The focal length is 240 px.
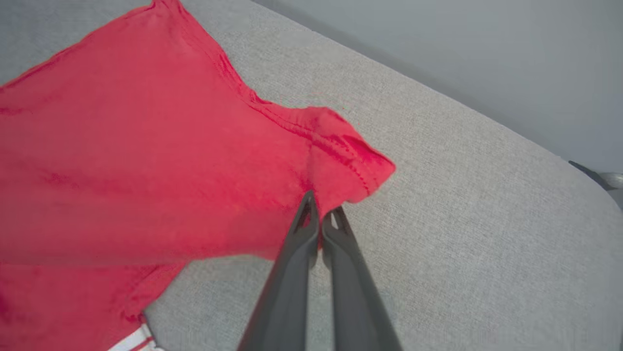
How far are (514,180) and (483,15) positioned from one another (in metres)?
0.21

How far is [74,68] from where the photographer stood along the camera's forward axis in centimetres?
21.0

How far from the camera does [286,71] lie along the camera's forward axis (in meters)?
0.25

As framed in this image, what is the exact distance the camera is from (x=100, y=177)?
0.605 feet

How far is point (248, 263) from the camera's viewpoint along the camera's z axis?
19.5cm

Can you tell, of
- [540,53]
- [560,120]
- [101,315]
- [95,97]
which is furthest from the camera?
[560,120]

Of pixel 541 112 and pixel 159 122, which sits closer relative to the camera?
pixel 159 122

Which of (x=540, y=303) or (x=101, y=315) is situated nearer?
(x=101, y=315)

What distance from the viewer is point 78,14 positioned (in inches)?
9.33

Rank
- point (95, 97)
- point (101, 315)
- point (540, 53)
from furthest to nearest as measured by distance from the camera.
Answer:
point (540, 53)
point (95, 97)
point (101, 315)

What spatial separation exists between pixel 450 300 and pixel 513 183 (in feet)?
0.45

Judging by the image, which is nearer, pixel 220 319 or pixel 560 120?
pixel 220 319

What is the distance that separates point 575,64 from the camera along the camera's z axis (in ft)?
0.91

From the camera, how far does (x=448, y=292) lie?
20.5 cm

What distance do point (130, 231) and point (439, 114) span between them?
304 mm

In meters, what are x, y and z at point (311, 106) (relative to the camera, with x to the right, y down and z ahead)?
(0.001, -0.067, 0.236)

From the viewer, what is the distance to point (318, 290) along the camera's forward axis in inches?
7.62

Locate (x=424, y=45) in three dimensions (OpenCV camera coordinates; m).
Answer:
(0.169, -0.191, 0.351)

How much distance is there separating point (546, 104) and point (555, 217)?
0.675ft

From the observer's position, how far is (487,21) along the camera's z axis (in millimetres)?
295

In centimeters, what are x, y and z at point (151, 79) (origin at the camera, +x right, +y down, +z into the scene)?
(-14.5, -8.6, 21.3)

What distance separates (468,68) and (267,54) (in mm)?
301

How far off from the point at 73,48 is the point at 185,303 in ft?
0.84
